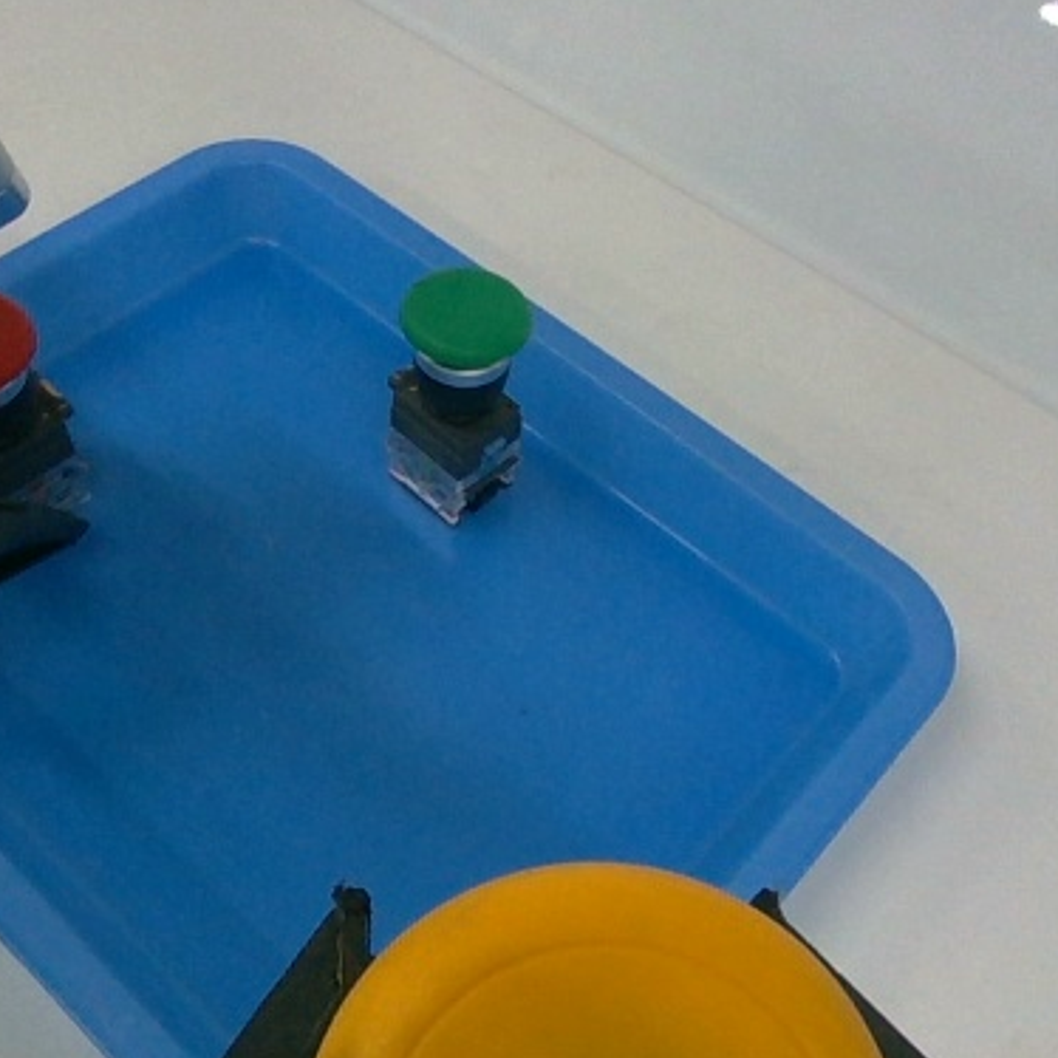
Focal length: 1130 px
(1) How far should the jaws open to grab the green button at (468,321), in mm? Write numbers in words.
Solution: Thirty-six millimetres
